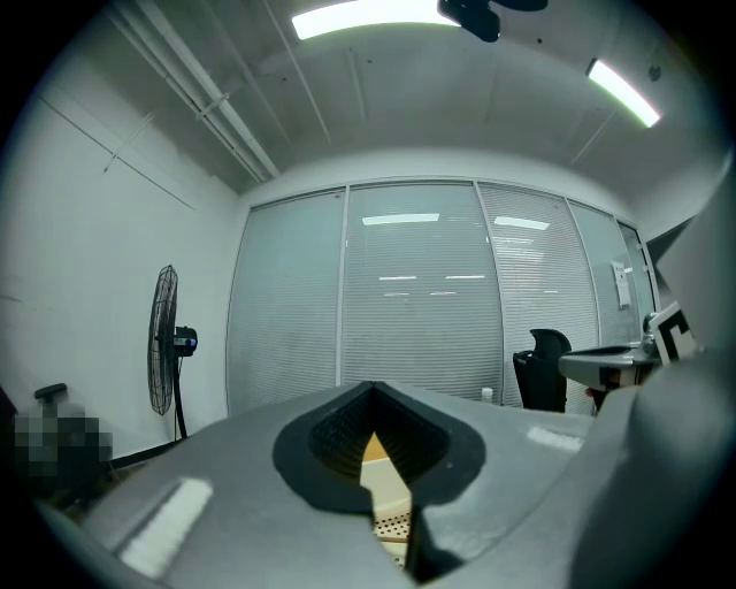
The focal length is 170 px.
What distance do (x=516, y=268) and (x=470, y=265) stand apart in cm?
35.4

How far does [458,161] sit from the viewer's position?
3.965 feet

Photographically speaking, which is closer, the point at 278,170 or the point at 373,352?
the point at 373,352

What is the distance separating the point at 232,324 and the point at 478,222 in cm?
211.7

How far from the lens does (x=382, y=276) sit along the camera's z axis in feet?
3.664

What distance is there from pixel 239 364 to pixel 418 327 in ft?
4.602

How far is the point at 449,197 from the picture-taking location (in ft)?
3.792

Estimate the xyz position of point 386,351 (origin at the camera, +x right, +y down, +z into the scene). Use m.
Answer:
(0.109, 0.322, 1.024)

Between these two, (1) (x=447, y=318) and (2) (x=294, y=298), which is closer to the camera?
(1) (x=447, y=318)

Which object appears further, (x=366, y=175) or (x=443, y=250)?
(x=366, y=175)

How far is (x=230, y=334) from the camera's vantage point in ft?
4.069

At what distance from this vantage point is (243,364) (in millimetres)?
1167

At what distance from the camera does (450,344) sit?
3.184 feet

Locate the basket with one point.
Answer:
(388, 494)

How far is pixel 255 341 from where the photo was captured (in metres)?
1.183

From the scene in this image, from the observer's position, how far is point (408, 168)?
1.255 metres

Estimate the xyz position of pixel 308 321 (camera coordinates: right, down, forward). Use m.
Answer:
(-0.410, 0.157, 1.139)

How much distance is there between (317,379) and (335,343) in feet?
0.883
